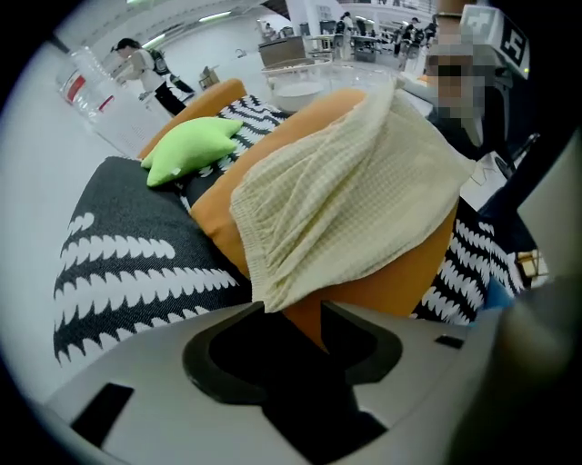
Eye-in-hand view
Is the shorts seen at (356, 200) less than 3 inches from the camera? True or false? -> False.
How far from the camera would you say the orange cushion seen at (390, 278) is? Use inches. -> 4.8 inches.
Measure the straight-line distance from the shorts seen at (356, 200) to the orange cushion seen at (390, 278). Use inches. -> 3.6 inches.
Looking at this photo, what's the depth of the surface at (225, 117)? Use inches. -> 18.5 inches.
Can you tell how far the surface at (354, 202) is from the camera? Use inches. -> 5.2 inches.
